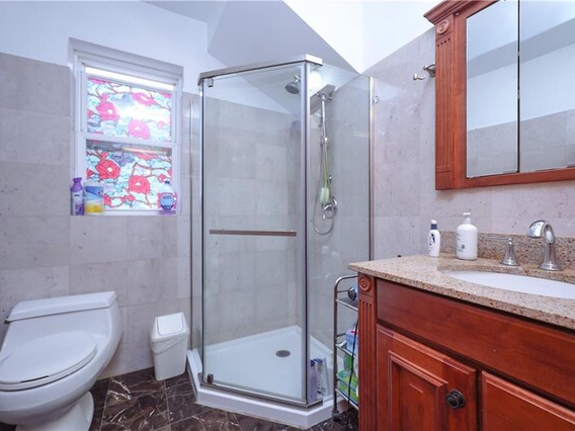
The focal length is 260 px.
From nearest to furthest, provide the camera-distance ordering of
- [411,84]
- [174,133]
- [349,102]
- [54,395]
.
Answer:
[54,395] → [411,84] → [349,102] → [174,133]

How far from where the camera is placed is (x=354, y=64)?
168 cm

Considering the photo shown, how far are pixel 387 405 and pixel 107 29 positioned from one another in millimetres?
2567

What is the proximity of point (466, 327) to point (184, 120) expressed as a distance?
206 cm

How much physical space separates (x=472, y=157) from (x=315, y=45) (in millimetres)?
1092

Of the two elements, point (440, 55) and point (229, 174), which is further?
point (229, 174)

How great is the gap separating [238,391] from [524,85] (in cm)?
199

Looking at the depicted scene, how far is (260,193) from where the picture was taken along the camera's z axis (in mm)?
1910

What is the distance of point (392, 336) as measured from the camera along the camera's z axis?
864mm

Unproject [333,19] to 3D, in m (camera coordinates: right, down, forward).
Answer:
(0.27, -1.17, 1.57)

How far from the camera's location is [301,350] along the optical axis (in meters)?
1.56

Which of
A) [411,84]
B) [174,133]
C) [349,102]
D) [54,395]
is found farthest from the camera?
[174,133]

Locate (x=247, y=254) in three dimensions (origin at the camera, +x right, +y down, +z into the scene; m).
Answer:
(-0.29, 0.29, 1.93)

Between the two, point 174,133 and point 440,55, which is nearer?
point 440,55

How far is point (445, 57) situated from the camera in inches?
47.9

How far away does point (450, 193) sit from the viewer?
4.08ft

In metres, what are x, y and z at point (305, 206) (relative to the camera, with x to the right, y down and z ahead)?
(0.10, -0.05, 1.48)

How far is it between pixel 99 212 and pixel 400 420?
1.96 m

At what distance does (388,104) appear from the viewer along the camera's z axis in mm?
1534

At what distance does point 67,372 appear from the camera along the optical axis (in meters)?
1.13

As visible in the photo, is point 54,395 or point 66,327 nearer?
point 54,395

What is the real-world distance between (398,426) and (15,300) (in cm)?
202

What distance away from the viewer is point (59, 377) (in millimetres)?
1103
